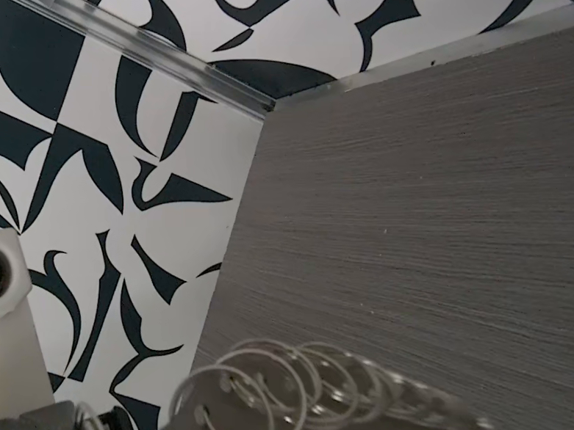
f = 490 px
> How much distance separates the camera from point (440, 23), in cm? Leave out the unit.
55.9
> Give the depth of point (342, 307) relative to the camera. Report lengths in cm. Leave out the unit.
53.8
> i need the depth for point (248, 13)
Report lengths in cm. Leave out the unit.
60.4
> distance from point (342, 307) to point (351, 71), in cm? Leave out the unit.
29.5
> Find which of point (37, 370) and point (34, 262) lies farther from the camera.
point (34, 262)
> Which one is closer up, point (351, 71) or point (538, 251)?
point (538, 251)
